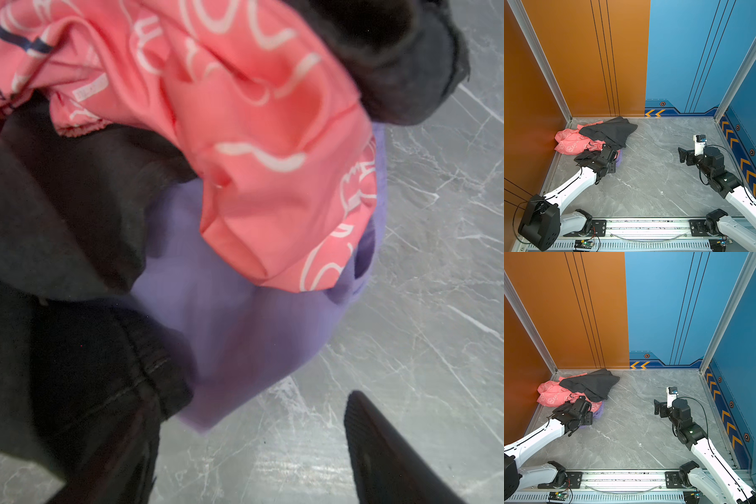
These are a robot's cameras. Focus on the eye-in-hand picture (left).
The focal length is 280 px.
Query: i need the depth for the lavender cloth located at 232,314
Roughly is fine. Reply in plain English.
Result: The lavender cloth located at 232,314 is at a depth of 14 cm.
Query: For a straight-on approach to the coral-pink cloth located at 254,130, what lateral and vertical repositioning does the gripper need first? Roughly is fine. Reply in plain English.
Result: Depth aside, aligning with the coral-pink cloth located at 254,130 needs a move of 0 cm to the right and 8 cm up.
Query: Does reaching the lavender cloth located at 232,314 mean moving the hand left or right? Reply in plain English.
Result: To bring the tool in line with the lavender cloth located at 232,314, nudge it left.
